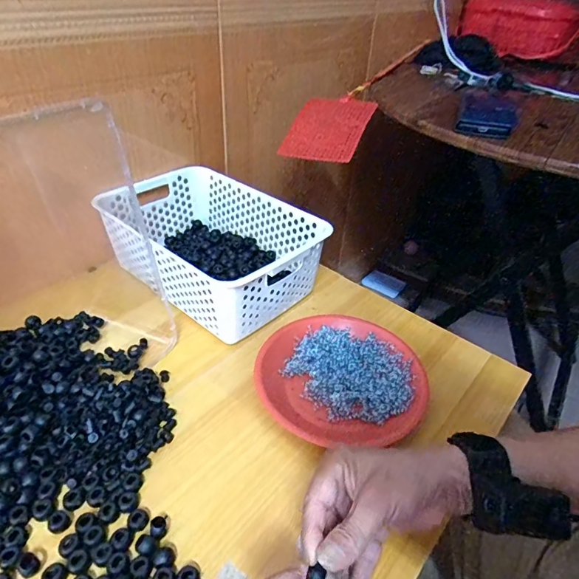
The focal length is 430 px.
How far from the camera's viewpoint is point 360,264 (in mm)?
1501

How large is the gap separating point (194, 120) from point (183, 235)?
18.9 centimetres

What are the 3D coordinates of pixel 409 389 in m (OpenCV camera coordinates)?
(0.137, 0.115, 0.489)

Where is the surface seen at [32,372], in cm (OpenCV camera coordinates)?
(-27.6, 8.9, 45.9)

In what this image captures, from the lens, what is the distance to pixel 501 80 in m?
0.793

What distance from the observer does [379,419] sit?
0.469m

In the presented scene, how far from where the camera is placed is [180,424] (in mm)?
465

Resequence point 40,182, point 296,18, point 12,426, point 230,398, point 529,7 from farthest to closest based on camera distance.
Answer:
point 529,7 > point 296,18 > point 40,182 > point 230,398 > point 12,426

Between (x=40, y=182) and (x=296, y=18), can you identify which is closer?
(x=40, y=182)

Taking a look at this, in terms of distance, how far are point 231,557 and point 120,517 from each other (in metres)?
0.107

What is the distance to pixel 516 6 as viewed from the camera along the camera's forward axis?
1.170m

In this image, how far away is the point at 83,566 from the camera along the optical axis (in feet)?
1.137

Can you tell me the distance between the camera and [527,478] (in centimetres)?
33.3

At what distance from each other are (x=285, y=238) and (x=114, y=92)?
1.024 ft

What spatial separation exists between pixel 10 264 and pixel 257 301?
0.347m

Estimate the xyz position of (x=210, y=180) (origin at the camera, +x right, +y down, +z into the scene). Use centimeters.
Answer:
(-13.3, -18.4, 72.0)

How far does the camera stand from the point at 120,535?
361 millimetres

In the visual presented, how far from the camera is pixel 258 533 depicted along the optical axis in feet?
1.252

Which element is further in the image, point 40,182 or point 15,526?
point 40,182

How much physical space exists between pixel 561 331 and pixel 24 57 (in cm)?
108.4

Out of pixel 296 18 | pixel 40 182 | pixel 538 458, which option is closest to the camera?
pixel 538 458

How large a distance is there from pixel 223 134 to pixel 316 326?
406 mm

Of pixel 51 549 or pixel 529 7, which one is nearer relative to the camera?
pixel 51 549
